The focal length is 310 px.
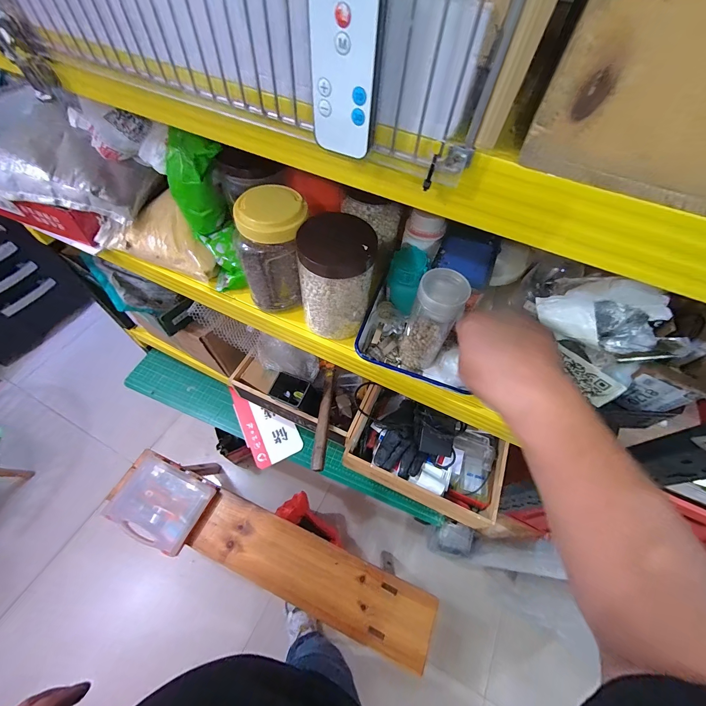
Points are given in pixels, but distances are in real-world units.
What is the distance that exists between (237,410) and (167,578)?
3.086 ft

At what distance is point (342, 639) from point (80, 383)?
1850 mm

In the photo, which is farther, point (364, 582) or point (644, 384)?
point (364, 582)

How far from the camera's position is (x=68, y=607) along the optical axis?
1262 mm

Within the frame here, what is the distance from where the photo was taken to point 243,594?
4.031 ft

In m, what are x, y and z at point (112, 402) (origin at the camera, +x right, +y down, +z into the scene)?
(-1.318, 0.272, 1.681)

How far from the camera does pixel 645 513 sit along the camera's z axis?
0.709 ft

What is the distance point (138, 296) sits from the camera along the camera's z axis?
2.237ft

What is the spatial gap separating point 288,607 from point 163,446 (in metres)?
0.940

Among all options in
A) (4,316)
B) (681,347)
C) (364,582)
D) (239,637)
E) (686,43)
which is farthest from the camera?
(4,316)

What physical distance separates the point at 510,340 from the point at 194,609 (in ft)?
5.346

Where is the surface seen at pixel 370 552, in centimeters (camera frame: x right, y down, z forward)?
(7.7, 86.5, 133.1)

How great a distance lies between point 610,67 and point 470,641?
161.0 centimetres

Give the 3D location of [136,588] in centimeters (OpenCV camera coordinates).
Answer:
(-91.7, 99.9, 130.2)

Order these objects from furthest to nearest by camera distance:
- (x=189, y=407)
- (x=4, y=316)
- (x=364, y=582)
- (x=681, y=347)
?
1. (x=4, y=316)
2. (x=189, y=407)
3. (x=364, y=582)
4. (x=681, y=347)

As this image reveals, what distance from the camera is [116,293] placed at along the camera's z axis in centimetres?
63.6

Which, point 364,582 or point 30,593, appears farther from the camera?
point 30,593

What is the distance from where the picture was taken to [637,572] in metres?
0.211

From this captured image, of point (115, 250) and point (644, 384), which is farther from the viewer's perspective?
point (115, 250)

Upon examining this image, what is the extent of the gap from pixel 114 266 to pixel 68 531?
1375 mm

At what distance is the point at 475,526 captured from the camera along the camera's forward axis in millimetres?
646

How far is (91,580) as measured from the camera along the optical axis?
129.4 centimetres

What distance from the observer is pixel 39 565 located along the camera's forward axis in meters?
1.287
